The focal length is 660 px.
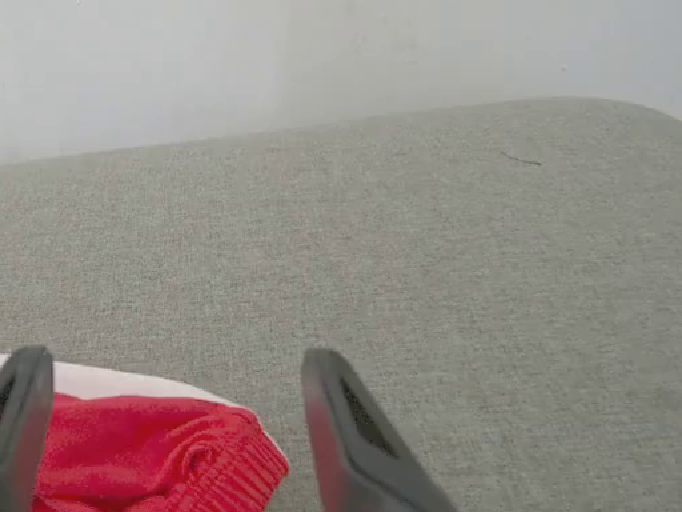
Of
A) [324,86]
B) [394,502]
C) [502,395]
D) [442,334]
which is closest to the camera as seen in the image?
[394,502]

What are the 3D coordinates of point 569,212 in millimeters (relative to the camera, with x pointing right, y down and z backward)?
(101, -19, -332)

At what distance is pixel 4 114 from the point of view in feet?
1.622

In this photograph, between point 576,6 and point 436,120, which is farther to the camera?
point 576,6

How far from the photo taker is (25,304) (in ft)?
0.845

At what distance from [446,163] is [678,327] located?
14.1cm

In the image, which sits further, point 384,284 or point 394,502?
point 384,284

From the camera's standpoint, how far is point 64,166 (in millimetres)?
382

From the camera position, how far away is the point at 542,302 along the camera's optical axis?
27.7cm

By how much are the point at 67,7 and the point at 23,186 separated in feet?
0.562

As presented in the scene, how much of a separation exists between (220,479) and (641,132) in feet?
1.117

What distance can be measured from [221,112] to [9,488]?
481 mm

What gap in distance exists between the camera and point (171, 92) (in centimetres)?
51.1

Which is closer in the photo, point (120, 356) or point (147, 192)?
point (120, 356)

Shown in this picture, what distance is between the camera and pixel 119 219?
1.039 ft

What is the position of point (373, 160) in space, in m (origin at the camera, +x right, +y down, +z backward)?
(0.015, -0.051, -0.373)

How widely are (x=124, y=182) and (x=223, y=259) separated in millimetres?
103

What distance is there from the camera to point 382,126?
16.62 inches

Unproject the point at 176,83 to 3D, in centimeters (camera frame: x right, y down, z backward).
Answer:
(-12.7, -13.5, -50.9)

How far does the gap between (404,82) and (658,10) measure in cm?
18.1

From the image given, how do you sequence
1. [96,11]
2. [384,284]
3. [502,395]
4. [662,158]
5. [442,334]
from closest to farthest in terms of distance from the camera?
[502,395] < [442,334] < [384,284] < [662,158] < [96,11]

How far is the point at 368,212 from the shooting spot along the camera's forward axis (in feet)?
1.062

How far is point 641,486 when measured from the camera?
211 mm
